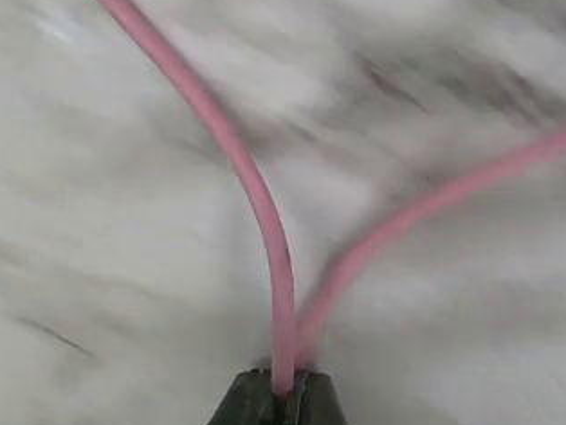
How far away does the surface at (292,397) sit from the point where this was shot? Answer in a sentence.
The depth of the surface at (292,397) is 14.0 cm.
Say the depth of the surface at (386,76). Answer in a sentence.
The camera sees the surface at (386,76) at a depth of 13.5 cm.
Any idea how far the surface at (386,76) is from the surface at (42,388)? Answer in a sentence.
Between the surface at (386,76) and the surface at (42,388), the distance is 10.0 cm.
Can you tell how far the surface at (231,130) is from the camera? Answer in a sentence.
In camera coordinates, the surface at (231,130) has a depth of 13.9 cm.
I'm wondering how far the surface at (231,130) is from the surface at (365,139). Answer in a sentence.
The distance from the surface at (365,139) to the surface at (231,130) is 2.6 cm.
depth from camera for the surface at (365,139)
Answer in a sentence.
Seen from the camera, the surface at (365,139) lies at a depth of 13.8 cm.
What's the range from the camera to the surface at (42,388)? Answer in a sentence.
The distance from the camera to the surface at (42,388) is 15.7 cm.
what is distance between the surface at (197,152) and the surface at (292,397)
Answer in a sentence.
The Euclidean distance from the surface at (197,152) to the surface at (292,397) measures 5.2 cm.
